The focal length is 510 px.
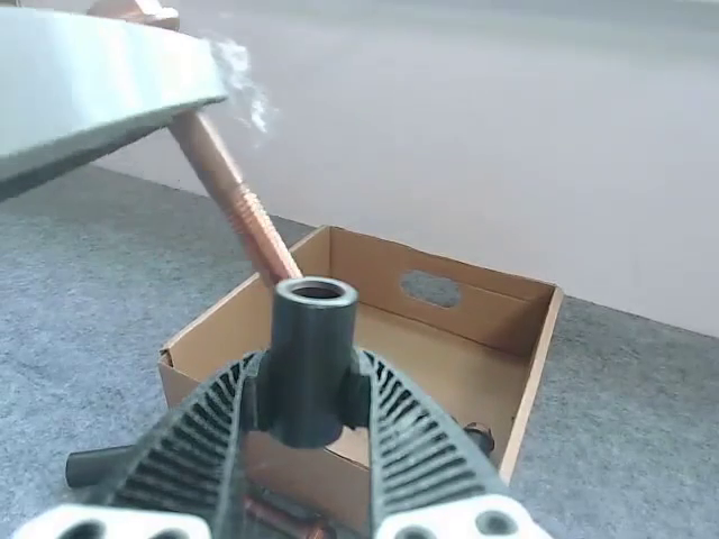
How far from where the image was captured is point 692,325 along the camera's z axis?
0.427 metres

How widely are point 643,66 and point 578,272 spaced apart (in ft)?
0.568

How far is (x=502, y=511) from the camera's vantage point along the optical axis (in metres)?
0.074

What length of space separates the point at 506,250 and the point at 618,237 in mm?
94

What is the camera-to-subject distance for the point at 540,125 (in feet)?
1.326

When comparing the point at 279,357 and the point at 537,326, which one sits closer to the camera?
the point at 279,357

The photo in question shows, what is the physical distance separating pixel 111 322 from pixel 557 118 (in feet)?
1.275

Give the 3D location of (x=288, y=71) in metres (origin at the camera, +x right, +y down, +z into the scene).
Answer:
(-0.076, -0.191, 0.490)

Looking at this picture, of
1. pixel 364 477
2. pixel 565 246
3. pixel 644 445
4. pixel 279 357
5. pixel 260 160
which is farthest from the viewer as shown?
pixel 260 160

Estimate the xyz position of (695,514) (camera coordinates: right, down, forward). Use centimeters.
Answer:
(18.5, 13.8, 28.4)

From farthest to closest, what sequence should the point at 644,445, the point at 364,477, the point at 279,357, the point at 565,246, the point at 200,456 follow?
the point at 565,246, the point at 644,445, the point at 364,477, the point at 279,357, the point at 200,456

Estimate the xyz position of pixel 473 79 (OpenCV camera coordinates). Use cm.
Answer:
(8.6, -15.4, 41.1)

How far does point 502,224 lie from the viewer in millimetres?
459

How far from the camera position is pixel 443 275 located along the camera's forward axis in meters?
0.393

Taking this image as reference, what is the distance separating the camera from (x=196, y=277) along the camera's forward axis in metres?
0.473

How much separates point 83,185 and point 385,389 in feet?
2.178

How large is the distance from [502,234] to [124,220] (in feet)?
1.341

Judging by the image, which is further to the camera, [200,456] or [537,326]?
[537,326]

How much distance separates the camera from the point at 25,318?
409mm

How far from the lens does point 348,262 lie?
1.411 ft

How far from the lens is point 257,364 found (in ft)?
0.377

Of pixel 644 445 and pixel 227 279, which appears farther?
pixel 227 279

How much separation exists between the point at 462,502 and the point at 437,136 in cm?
40.6
